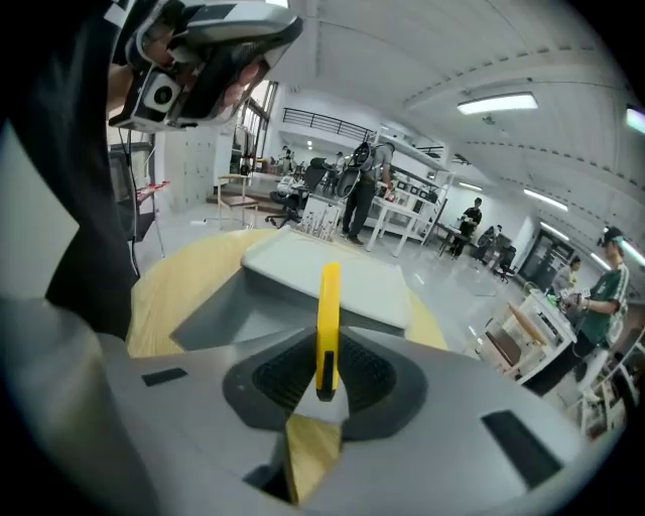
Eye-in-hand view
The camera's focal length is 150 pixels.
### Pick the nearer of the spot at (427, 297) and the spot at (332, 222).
spot at (332, 222)

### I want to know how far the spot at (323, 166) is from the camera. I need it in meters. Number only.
2.11

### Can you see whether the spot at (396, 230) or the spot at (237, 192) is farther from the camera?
spot at (396, 230)

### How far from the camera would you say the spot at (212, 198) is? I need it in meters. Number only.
2.34

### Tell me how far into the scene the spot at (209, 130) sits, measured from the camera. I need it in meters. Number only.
1.83

